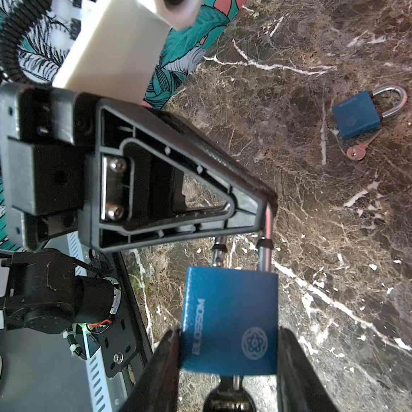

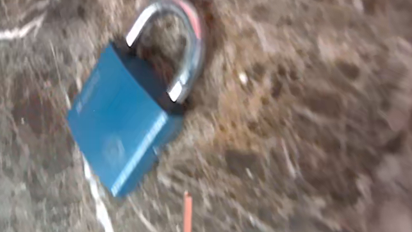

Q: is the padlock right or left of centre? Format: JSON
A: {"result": "left"}
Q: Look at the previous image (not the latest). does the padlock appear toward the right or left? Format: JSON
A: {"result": "right"}
